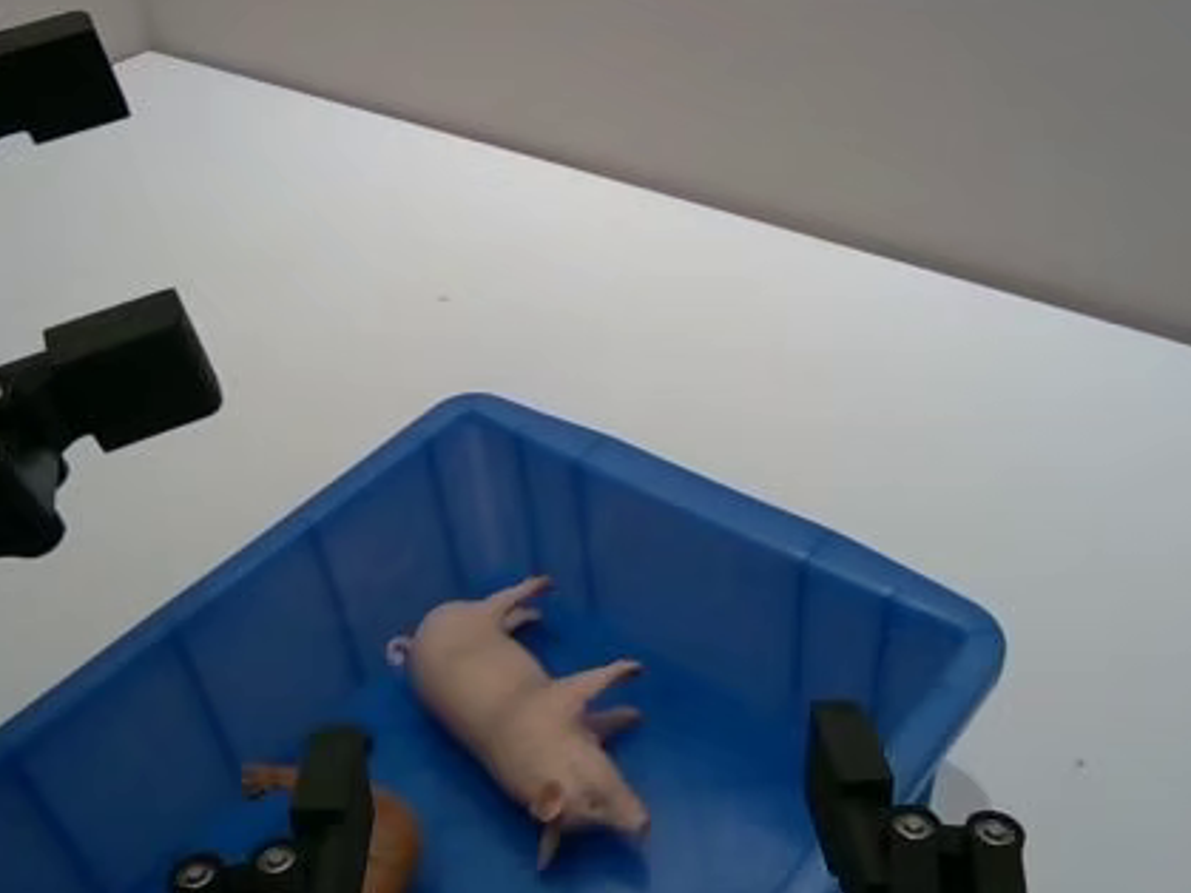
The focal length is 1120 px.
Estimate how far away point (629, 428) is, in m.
0.45
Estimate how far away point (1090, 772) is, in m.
0.31
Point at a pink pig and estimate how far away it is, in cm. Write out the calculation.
Pixel: (518, 718)
Opposite edges: (484, 761), (624, 660)
Size in the image = √((624 - 484)² + (761 - 660)²) = 173 px
Actual size ≈ 5.0 cm
Depth = focal length · actual size / size in the image = 1120 · 5.0 / 173 = 32.4 cm
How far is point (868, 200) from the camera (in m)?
0.53
